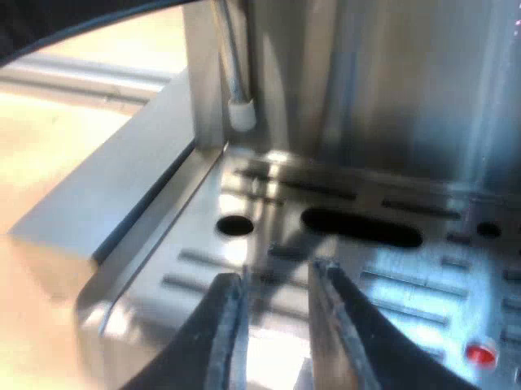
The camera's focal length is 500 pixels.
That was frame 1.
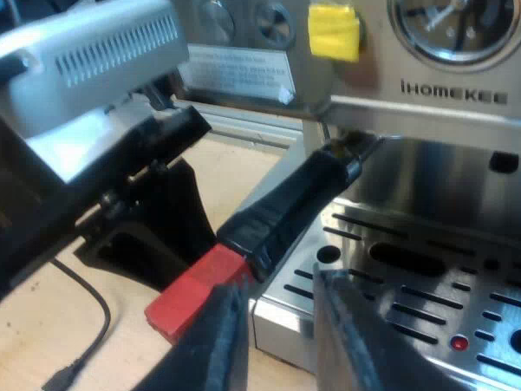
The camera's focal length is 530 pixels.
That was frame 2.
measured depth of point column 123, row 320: 48.9 centimetres
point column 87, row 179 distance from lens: 23.5 centimetres
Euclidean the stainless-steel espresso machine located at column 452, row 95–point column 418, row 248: 23.2 centimetres
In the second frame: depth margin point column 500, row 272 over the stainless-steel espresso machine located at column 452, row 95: 18.1 centimetres
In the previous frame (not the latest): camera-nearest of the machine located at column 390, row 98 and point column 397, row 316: point column 397, row 316
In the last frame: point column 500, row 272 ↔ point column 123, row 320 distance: 32.3 centimetres
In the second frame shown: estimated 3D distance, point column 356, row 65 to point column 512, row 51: 5.4 centimetres
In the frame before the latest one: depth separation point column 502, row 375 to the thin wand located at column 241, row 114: 8.2 centimetres
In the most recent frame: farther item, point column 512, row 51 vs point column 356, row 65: point column 356, row 65
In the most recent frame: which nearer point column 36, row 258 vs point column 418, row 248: point column 36, row 258
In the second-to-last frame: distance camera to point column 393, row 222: 23.1 centimetres
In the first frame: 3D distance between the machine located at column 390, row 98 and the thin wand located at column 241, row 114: 7.3 centimetres
